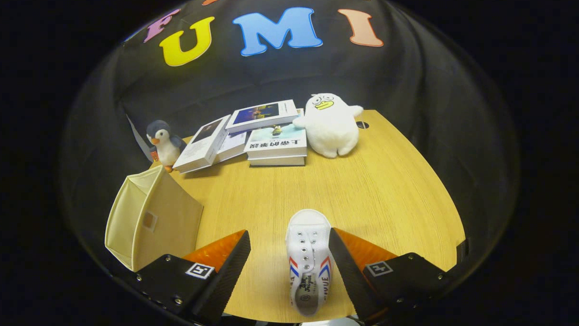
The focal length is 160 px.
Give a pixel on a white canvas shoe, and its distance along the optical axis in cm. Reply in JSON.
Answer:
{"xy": [308, 259], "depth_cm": 20.2}

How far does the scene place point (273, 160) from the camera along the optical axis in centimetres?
42.9

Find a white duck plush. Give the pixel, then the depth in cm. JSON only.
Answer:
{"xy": [330, 123], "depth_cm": 38.6}

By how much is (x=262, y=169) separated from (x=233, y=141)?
143 millimetres

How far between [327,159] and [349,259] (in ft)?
1.223

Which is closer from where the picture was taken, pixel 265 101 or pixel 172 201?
pixel 172 201

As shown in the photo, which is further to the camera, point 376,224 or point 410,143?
point 410,143

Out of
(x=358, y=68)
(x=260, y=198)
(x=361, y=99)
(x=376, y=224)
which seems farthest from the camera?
(x=361, y=99)

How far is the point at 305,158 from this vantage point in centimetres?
45.3

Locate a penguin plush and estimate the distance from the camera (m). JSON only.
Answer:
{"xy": [163, 142], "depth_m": 0.437}

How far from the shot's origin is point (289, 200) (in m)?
0.358

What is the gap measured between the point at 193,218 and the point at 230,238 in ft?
0.925

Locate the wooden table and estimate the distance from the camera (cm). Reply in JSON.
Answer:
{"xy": [362, 194], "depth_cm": 34.0}

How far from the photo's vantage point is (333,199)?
343 mm

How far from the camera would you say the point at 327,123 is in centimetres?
38.8

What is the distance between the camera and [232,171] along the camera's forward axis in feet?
1.495

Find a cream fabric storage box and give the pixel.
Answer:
[147, 218]

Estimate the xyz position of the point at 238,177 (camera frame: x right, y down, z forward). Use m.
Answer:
(-0.146, 0.048, 0.433)

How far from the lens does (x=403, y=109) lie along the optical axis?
23.81 inches

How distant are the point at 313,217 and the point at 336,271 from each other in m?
0.133

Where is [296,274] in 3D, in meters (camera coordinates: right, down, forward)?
(0.011, 0.197, 0.184)

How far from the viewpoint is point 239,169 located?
0.458m
